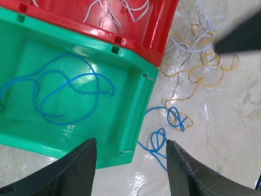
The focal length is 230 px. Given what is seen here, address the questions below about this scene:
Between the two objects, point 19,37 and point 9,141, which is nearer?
point 9,141

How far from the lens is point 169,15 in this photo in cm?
26.9

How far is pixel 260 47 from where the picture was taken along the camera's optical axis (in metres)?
0.13

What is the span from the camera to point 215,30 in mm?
311

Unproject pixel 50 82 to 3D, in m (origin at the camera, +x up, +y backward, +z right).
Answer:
(0.019, -0.289, -0.100)

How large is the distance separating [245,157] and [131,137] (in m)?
0.18

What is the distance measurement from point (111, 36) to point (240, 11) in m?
0.21

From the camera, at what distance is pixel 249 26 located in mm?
123

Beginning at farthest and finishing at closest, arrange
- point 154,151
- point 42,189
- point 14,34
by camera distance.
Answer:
point 154,151 → point 14,34 → point 42,189

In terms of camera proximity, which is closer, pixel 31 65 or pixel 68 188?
pixel 68 188

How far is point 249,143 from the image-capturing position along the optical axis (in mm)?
320

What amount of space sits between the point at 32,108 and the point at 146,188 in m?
0.18

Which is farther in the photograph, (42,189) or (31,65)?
(31,65)

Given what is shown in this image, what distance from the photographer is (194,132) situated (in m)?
0.31

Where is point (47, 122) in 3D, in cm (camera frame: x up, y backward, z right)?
(-3.1, -28.9, -10.5)

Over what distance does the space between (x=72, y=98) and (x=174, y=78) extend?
0.14 meters

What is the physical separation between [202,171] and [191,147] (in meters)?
0.23

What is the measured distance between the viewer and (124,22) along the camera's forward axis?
29.5cm

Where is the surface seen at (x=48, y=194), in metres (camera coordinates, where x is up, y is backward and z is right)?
(-0.030, -0.071, -0.026)

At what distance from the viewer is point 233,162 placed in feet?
1.04

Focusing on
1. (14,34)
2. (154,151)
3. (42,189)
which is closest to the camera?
(42,189)

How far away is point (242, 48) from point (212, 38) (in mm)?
189

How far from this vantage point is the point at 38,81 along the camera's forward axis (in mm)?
288
